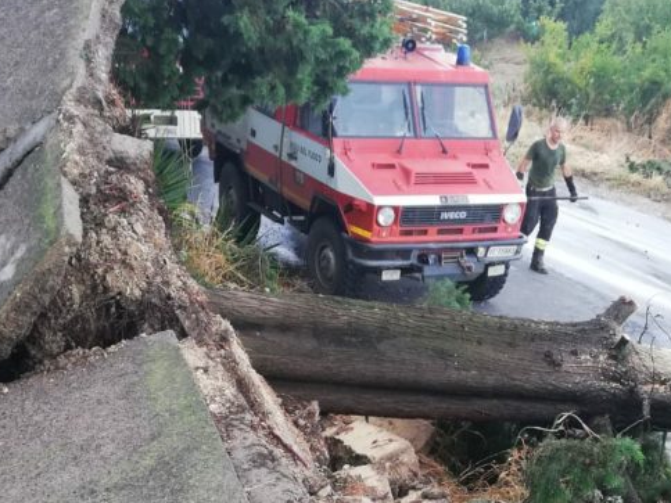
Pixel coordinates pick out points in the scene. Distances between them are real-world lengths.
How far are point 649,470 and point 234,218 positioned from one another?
19.1 feet

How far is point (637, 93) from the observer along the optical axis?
1649 centimetres

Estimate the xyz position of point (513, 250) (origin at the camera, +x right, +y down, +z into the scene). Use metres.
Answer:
(1.64, -0.01, 8.40)

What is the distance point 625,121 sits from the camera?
54.3 feet

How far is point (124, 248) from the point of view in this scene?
2980 millimetres

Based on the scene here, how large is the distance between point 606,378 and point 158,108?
3.97m

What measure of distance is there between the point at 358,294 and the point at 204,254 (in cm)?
166

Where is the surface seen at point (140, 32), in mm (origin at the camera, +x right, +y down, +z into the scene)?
(-1402, -1584, 6761)

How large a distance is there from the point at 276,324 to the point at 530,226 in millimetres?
5870

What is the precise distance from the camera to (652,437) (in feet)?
16.6

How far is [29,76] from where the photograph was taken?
12.2ft

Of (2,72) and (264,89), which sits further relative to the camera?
(264,89)

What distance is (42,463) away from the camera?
2.27 meters

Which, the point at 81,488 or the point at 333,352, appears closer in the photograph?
the point at 81,488

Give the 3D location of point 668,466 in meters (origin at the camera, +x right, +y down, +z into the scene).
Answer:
(1.86, 1.20, 5.07)

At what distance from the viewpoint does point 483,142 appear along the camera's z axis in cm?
870

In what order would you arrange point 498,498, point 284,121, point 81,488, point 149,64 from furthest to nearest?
1. point 284,121
2. point 149,64
3. point 498,498
4. point 81,488

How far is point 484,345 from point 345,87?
357cm

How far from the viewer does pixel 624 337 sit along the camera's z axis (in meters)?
5.08

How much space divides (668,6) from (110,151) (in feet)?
58.9

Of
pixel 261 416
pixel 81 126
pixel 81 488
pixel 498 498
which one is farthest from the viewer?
pixel 498 498

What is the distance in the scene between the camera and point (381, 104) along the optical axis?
8.42 metres

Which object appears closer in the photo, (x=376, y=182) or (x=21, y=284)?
(x=21, y=284)
